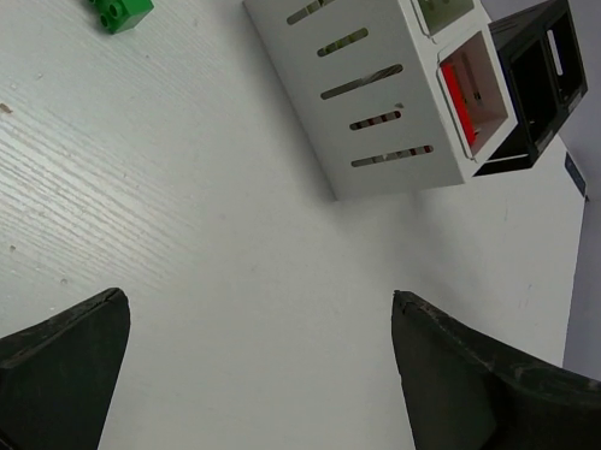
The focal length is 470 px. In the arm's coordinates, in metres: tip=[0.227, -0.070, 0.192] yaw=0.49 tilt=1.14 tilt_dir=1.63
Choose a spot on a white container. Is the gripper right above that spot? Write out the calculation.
White container: pixel (360, 35)
Where the gripper would land: (65, 295)
Offset right in the image ≈ 0.158 m
Offset up in the image ≈ 0.180 m
Image right, in the arm's axes = (cos(yaw), sin(yaw)) = (cos(0.49), sin(0.49)) = (0.882, 0.471)
Image up, in the arm's axes = (-sin(yaw), cos(yaw)) = (-0.471, 0.882)
Move = offset right × image right + offset up × image up = 0.158 × (0.882, 0.471) + 0.180 × (-0.471, 0.882) = (0.055, 0.233) m
New position = tip + move = (0.227, -0.070) + (0.055, 0.233) = (0.282, 0.163) m
Length of the move = √(0.055² + 0.233²) = 0.239 m
Lined up (within 0.02 m)? 0.239 ≥ 0.02, so no
